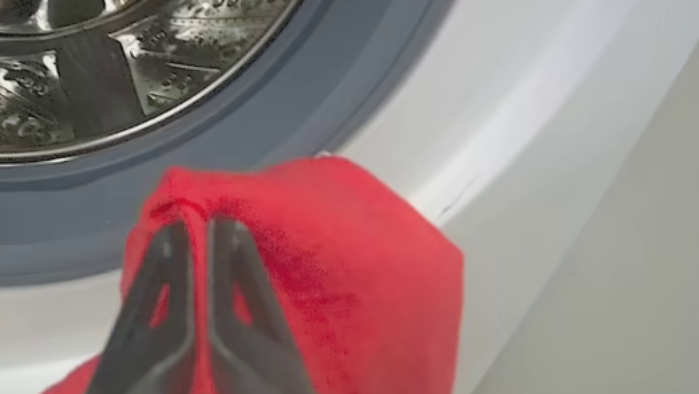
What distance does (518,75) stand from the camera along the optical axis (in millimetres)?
341

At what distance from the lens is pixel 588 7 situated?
31.8cm

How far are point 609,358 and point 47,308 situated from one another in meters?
0.600

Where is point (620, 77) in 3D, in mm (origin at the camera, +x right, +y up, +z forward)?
(127, 58, 344)

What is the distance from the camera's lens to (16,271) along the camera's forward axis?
0.291 metres

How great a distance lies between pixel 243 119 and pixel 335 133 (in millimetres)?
57

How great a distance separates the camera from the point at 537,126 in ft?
1.134

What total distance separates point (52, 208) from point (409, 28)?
0.192 m

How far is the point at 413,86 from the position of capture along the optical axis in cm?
32.1

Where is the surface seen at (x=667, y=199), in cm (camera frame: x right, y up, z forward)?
(40.2, -0.3, 93.5)

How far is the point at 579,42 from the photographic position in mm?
326

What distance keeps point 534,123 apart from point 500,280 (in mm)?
136

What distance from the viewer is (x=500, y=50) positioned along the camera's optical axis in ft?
1.068

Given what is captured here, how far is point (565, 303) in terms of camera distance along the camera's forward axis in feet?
2.562

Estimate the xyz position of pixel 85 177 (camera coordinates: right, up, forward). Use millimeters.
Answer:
(-144, 11, 342)

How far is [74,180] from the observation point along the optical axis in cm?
33.9

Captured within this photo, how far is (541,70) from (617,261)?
561 mm
